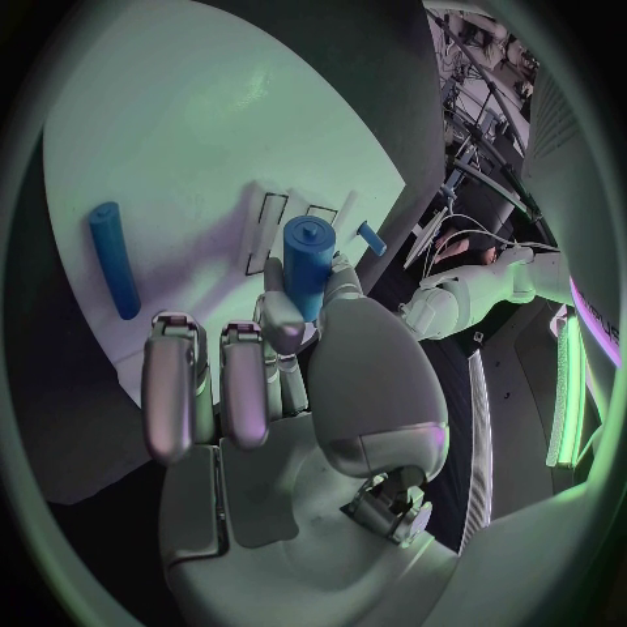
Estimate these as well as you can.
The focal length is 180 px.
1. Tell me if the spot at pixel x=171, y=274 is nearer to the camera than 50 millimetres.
nope
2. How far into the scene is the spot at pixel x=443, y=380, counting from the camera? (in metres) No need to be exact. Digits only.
1.51
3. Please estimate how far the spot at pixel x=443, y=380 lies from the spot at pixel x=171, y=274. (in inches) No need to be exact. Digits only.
85
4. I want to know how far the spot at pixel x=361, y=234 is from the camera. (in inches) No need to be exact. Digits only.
9
